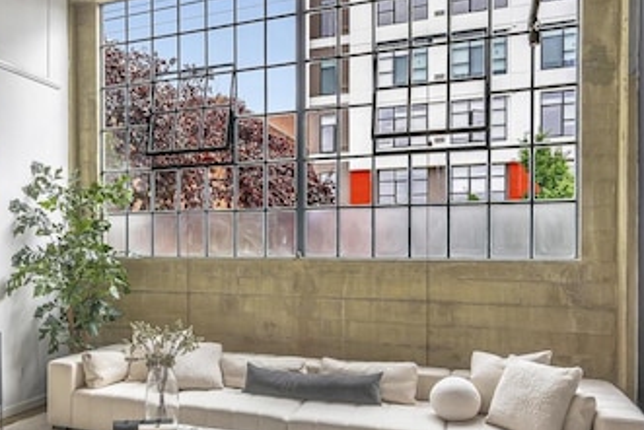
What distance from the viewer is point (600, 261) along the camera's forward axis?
454 cm

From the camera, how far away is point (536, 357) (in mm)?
4143

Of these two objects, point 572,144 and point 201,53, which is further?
point 201,53

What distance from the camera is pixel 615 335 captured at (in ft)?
14.7

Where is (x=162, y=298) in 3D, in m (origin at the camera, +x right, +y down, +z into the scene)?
(-1.62, 0.84, 5.47)

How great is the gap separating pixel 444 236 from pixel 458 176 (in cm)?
51

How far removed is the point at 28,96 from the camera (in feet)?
17.2

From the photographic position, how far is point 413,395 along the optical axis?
4.34 metres

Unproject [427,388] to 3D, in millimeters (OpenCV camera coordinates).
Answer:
(761, 1316, 4392)

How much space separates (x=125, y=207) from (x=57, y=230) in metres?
0.73

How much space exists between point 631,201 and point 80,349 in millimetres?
4777

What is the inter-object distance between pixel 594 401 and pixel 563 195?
1.69 m

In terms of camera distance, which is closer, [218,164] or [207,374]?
[207,374]

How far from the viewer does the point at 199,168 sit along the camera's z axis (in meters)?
5.55

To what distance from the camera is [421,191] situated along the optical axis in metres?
5.04

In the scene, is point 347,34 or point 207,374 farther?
point 347,34

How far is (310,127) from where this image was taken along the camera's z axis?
534 cm

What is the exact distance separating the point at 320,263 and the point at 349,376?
3.72 feet

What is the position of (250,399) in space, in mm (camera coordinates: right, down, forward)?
(-561, 1416, 4211)

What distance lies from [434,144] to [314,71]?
1310mm

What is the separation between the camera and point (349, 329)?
4.98m
